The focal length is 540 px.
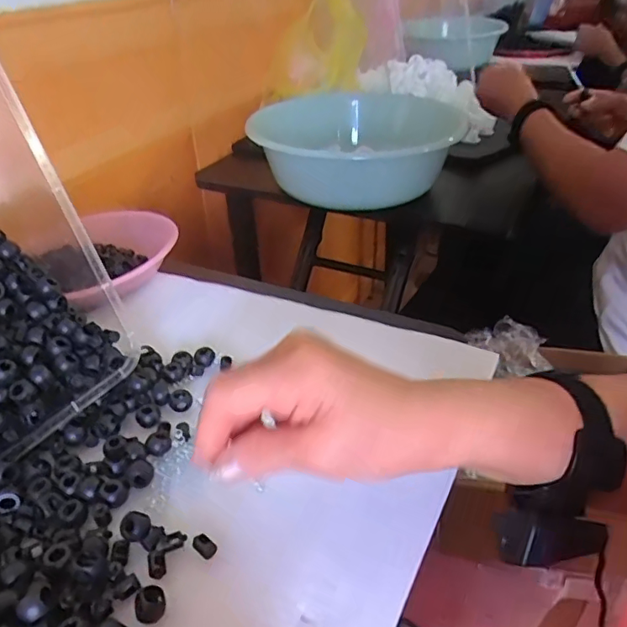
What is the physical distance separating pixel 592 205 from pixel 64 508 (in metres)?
0.627

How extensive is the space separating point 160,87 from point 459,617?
864 millimetres

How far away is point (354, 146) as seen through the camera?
0.845m

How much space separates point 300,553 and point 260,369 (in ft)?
0.429

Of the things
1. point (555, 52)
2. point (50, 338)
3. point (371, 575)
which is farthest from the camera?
point (555, 52)

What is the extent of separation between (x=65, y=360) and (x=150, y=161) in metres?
0.521

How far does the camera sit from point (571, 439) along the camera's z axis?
0.980 ft

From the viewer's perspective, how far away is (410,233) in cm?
83.1

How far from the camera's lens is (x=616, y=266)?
821mm

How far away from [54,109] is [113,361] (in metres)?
0.517

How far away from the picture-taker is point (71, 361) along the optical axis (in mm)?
404

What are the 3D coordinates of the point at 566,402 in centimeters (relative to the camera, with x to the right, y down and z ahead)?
(14.6, 5.1, 31.1)

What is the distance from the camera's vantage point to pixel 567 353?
72.2 centimetres

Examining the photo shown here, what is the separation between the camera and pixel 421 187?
723mm

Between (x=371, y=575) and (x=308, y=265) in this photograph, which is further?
(x=308, y=265)

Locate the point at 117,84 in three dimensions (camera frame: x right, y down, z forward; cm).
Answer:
(-27.8, -32.4, 76.2)

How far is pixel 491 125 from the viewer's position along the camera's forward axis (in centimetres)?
100.2

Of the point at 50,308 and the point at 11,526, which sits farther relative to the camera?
the point at 50,308

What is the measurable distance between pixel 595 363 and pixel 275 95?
660 mm

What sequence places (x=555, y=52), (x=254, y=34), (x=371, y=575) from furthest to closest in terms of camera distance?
(x=555, y=52)
(x=254, y=34)
(x=371, y=575)

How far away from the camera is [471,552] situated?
601 mm

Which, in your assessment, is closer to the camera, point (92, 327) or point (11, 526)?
point (11, 526)

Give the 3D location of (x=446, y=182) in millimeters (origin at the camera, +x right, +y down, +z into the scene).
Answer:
(205, -201, 829)
